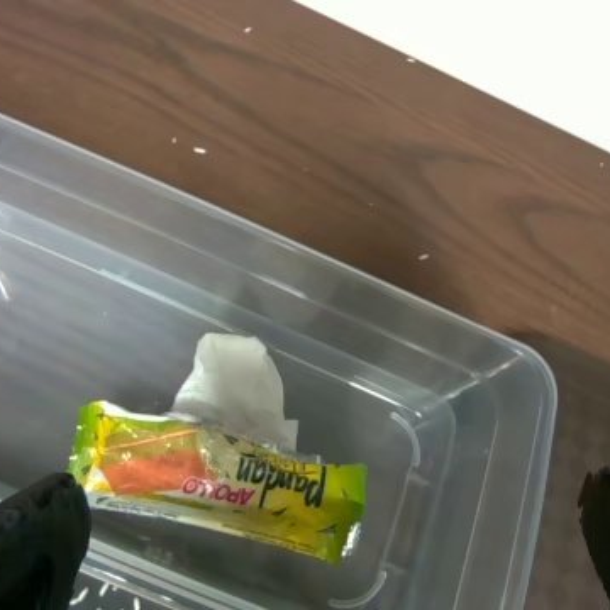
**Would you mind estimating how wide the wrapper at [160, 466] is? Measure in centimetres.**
about 4.1 centimetres

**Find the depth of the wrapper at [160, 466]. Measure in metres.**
about 0.246 metres

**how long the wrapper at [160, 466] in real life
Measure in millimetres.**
about 136 millimetres

